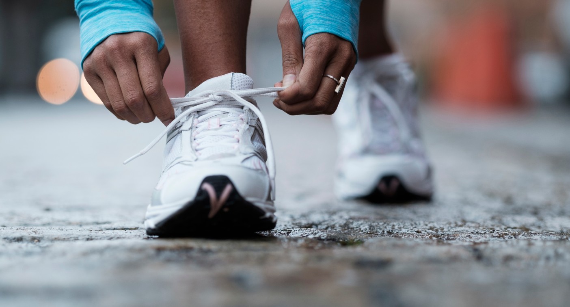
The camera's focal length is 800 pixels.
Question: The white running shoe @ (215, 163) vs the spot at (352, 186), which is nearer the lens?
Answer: The white running shoe @ (215, 163).

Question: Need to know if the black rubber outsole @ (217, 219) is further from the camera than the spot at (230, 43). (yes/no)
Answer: No.

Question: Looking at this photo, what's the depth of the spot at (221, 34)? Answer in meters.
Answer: 0.680 m.

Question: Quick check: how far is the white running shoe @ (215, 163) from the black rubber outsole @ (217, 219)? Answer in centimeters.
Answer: 4.5 cm.

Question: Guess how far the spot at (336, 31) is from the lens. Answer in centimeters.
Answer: 64.1 cm.

